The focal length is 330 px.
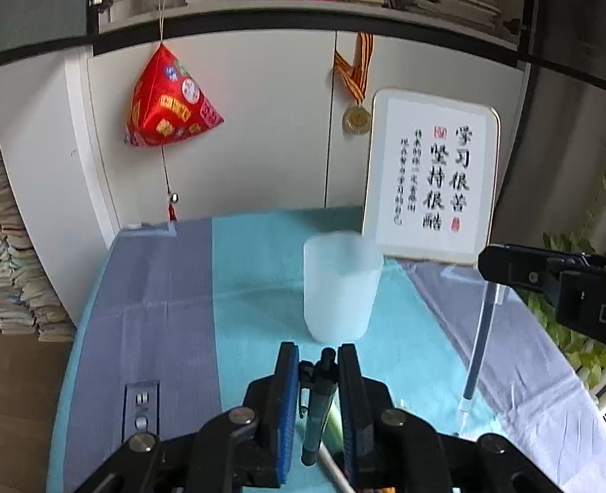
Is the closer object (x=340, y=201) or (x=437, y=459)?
(x=437, y=459)

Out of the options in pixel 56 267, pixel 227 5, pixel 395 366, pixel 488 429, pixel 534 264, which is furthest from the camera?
pixel 56 267

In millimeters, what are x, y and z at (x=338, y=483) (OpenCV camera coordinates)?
(25, 183, 205)

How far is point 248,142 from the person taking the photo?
2.185ft

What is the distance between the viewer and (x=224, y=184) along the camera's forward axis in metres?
0.709

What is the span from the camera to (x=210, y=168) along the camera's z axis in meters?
0.683

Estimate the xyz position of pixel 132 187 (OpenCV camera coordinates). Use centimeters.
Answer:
(-39.0, -13.9, 67.0)

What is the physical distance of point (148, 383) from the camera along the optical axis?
0.276m

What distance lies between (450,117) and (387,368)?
1.126 ft

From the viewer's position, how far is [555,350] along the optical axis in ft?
0.993

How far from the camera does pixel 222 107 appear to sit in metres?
0.610

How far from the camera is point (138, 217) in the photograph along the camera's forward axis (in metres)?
0.717

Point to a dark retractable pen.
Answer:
(320, 403)

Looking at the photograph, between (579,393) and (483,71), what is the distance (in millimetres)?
721

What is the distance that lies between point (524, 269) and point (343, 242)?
0.705ft

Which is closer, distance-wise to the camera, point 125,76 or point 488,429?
point 488,429

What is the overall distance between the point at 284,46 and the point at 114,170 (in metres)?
0.448

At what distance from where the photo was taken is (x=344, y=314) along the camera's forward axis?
0.994 feet
